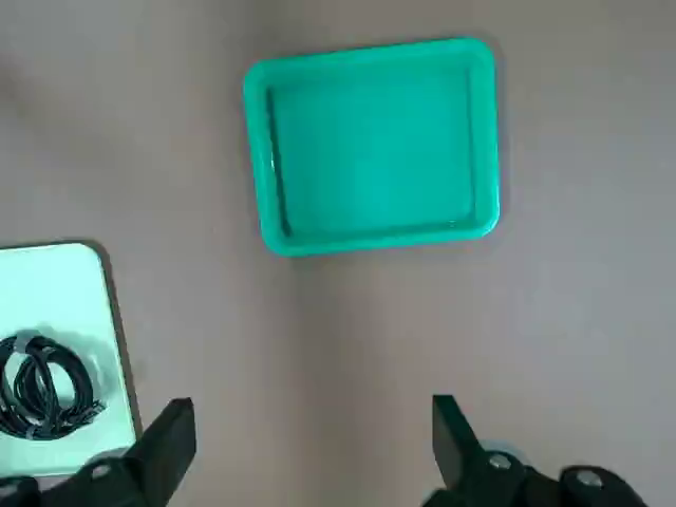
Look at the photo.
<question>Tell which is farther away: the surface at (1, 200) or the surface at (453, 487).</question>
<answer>The surface at (1, 200) is the farther one.</answer>
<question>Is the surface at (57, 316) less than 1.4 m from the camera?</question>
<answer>yes</answer>
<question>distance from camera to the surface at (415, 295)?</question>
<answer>It's roughly 0.613 m from the lens.</answer>
